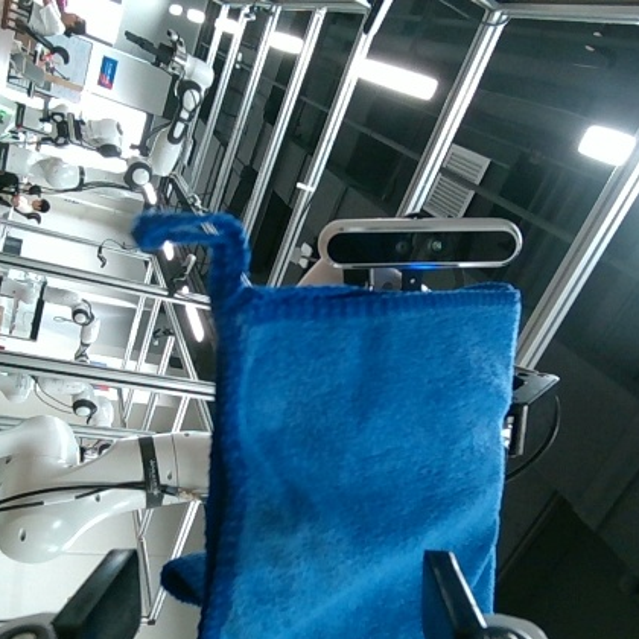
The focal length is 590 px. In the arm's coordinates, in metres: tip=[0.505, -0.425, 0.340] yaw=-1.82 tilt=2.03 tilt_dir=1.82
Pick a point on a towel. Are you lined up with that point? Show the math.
Towel: pixel (362, 402)
Spot straight below the gripper: (253, 595)
Offset right in the picture ≈ 0.020 m
Offset up in the picture ≈ -0.053 m, after correcting for the viewing angle (in raw pixels, the point is above the landing spot)
Picture right, in the arm's axes = (cos(yaw), sin(yaw)) = (cos(-1.82), sin(-1.82)) = (-0.247, -0.969)
Picture up, in the arm's axes = (-sin(yaw), cos(yaw)) = (0.969, -0.247)
Move = offset right × picture right + offset up × picture up = 0.020 × (-0.247, -0.969) + (-0.053) × (0.969, -0.247) = (-0.056, -0.006) m
New position = tip + move = (0.505, -0.425) + (-0.056, -0.006) = (0.449, -0.431) m
Distance to move = √((-0.056)² + (-0.006)²) = 0.056 m
Lined up (within 0.02 m)? 0.056 ≥ 0.02, so no
